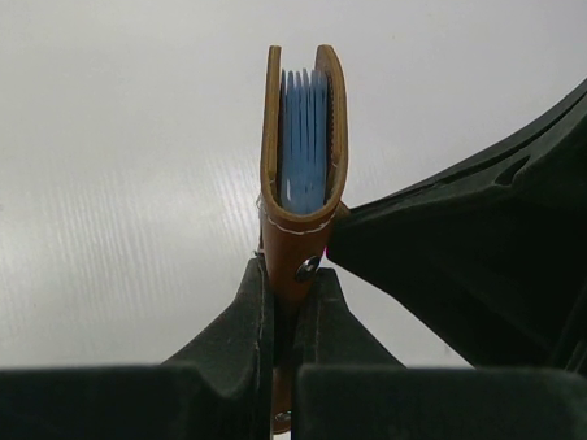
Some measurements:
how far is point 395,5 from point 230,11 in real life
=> approximately 0.16 metres
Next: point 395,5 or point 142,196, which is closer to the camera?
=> point 142,196
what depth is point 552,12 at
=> approximately 0.53 metres
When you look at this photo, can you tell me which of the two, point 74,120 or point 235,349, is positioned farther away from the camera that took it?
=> point 74,120
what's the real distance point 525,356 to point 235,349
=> approximately 0.08 metres
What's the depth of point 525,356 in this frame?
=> approximately 0.13 metres
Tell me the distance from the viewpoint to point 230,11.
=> approximately 0.38 metres
